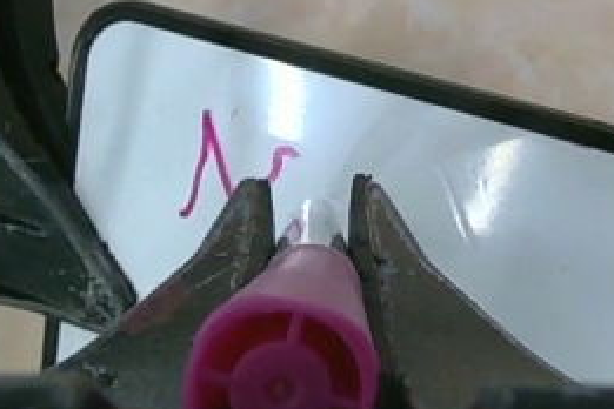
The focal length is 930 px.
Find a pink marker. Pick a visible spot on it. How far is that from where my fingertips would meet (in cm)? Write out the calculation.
Where the fingertips would meet: at (320, 201), depth ≈ 14.9 cm
Pink marker: at (281, 379), depth ≈ 7.1 cm
Ahead = object depth - fingertip depth = 7.1 - 14.9 = -7.8 cm
Right of the fingertips ≈ -0.1 cm
Down from the fingertips ≈ 0.3 cm
Straight-line distance = sqrt(ahead^2 + right^2 + down^2) = sqrt((-7.8)^2 + (-0.1)^2 + 0.3^2) = 7.8 cm
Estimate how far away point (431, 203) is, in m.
0.221
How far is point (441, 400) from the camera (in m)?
0.069
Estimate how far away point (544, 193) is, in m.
0.208
